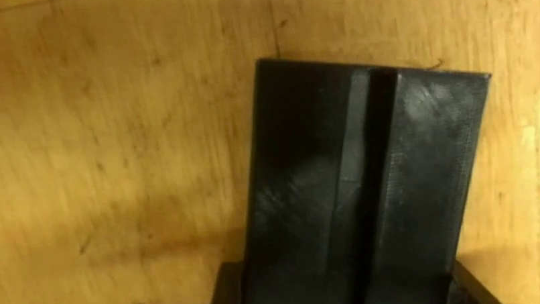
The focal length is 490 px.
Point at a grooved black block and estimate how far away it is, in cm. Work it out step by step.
Position in the image: (367, 129)
Endpoints: (248, 221), (458, 235)
Size in the image = √((458 − 248)² + (235 − 221)²) = 210 px
Physical size ≈ 6.3 cm
Depth = focal length × physical size / size in the image = 490 × 6.3 / 210 = 14.7 cm
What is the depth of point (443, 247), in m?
0.149
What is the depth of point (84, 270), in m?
0.161
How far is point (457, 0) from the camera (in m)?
0.145
